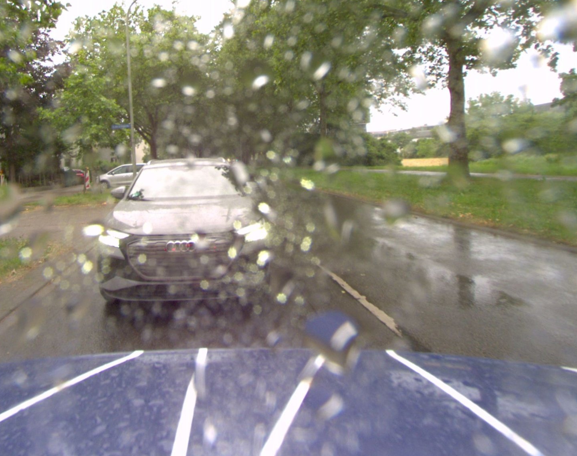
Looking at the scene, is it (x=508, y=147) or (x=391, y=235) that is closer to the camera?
(x=391, y=235)

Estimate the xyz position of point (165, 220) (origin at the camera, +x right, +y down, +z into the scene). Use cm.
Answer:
(-136, -7, 383)

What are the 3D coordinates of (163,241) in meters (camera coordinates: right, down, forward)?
(-1.20, 0.14, 3.34)

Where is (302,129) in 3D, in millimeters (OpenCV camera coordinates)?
(1860, -18004, 67331)

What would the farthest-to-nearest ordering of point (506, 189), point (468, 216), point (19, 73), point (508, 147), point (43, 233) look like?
1. point (508, 147)
2. point (506, 189)
3. point (468, 216)
4. point (43, 233)
5. point (19, 73)

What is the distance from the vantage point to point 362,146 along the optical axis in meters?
53.7

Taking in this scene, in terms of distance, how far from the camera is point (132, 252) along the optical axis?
127 inches

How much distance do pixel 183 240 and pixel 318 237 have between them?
5.03 m

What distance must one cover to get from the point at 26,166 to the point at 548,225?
946 inches

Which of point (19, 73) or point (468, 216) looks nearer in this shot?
point (19, 73)

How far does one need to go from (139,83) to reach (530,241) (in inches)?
1001

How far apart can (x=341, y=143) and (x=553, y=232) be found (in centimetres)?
4863

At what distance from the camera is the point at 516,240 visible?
7.82 metres

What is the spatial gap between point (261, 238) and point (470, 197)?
987cm

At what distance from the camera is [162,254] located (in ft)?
10.7

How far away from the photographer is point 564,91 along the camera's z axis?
94.5 feet

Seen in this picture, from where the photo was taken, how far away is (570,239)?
7.31m

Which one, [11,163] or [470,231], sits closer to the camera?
[470,231]

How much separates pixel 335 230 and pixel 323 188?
964 cm

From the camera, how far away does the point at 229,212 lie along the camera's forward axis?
13.9 ft

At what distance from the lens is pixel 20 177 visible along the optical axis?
61.9ft

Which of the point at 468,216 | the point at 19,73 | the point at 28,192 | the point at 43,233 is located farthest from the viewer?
the point at 28,192

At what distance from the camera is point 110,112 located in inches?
545
